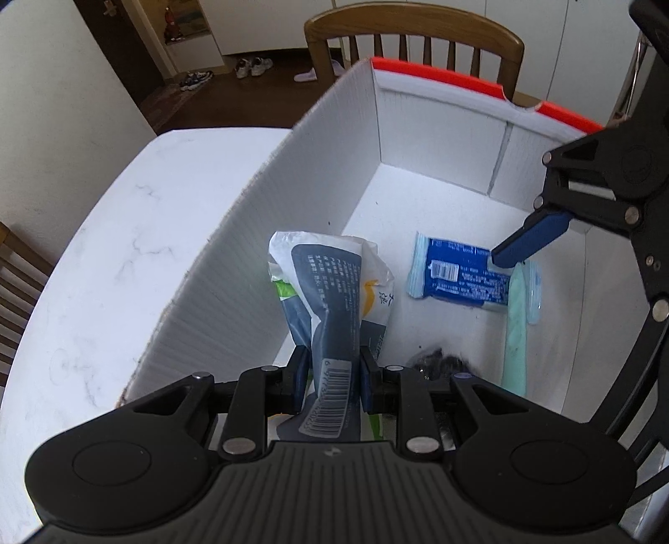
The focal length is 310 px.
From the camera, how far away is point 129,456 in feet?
0.16

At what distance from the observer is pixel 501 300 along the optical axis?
188mm

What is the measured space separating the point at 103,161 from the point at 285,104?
1158 mm

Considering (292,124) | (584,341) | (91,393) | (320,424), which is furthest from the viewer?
(292,124)

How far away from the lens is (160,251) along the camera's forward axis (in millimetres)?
277

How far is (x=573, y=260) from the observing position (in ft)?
0.66

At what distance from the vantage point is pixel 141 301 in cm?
25.5

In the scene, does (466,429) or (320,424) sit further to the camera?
(320,424)

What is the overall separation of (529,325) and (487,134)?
5.44 inches

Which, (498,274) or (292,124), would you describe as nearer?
(498,274)

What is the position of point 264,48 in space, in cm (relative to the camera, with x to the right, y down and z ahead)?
(-46.7, -160.0, 170.8)

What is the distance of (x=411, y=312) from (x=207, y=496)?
7.20 inches

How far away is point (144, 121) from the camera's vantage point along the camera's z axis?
2.969 feet

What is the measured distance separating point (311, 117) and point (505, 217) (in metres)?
0.18

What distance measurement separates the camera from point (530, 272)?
7.56 inches

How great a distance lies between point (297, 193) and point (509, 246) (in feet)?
0.41

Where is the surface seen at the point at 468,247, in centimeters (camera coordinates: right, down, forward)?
(9.7, -2.3, 20.8)

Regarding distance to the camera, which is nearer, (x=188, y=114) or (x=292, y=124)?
(x=292, y=124)

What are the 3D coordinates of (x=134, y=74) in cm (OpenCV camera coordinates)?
(-169.8, -176.8, 186.9)

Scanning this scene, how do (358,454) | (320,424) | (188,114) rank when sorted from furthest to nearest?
(188,114)
(320,424)
(358,454)

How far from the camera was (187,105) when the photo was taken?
75.13 inches

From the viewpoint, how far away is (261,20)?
1477mm

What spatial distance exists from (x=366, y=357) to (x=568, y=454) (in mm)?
88
